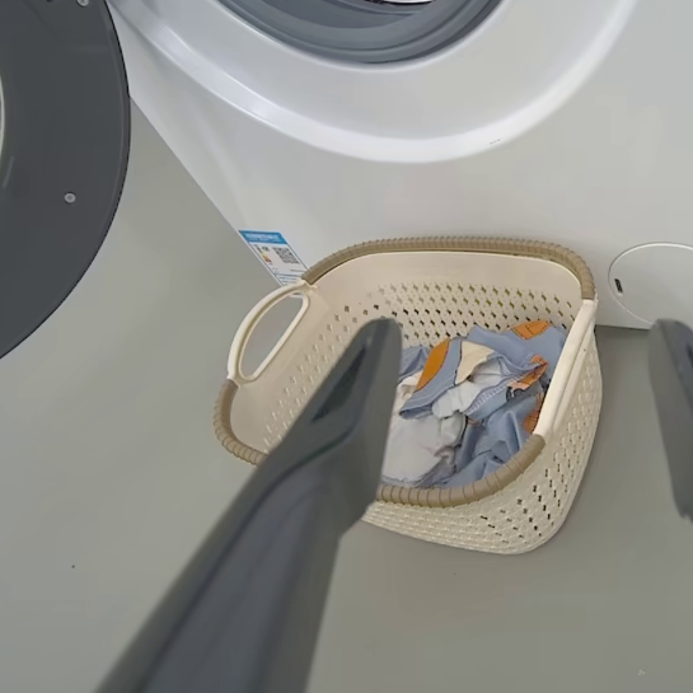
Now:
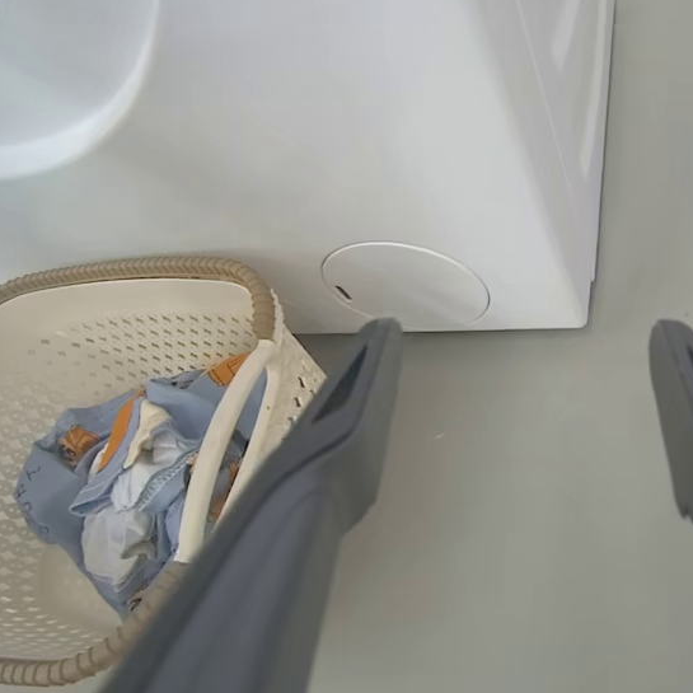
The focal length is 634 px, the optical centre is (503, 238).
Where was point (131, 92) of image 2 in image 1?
[543, 109]
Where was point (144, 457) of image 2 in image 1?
[471, 378]
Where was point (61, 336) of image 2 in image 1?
[383, 292]
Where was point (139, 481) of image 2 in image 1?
[469, 393]
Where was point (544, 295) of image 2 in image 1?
out of view
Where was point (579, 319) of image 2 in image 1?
out of view
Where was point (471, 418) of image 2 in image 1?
out of view
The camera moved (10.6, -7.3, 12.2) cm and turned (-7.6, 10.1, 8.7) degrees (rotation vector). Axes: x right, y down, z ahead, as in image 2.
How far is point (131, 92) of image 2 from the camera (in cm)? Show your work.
In image 1: (543, 109)
Lens distortion: small
Without the rotation = (543, 109) rotated by (7.6, -10.1, -8.7) degrees = (403, 21)
Parallax in x = 403 - 131 = 272 px
Pixels from centre = 403 - 503 = -100 px
Depth = (focal length · move right - pixels from centre · move ahead) / parallax = (634 · 10.6 - (-100) · 12.2) / 272 = (6720.4 - (-1220)) / 272 = 7940.4 / 272 = 29.2 cm
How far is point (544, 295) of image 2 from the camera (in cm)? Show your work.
In image 1: out of view, so can't triangulate
Estimated depth ≈ 37.5 cm
